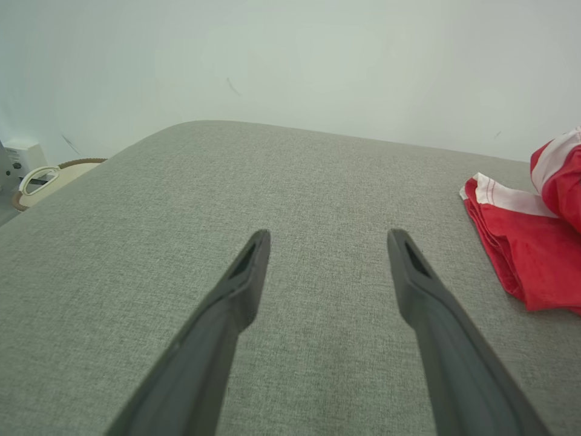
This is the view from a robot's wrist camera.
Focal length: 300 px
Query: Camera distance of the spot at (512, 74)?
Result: Around 48.6 cm.
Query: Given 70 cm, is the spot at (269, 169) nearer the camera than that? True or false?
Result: True.
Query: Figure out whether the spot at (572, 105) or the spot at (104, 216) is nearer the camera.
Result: The spot at (104, 216).
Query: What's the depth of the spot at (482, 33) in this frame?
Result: Around 46.4 cm.
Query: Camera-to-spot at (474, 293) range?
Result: Around 19.4 cm.
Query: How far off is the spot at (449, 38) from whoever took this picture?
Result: Around 48.0 cm.
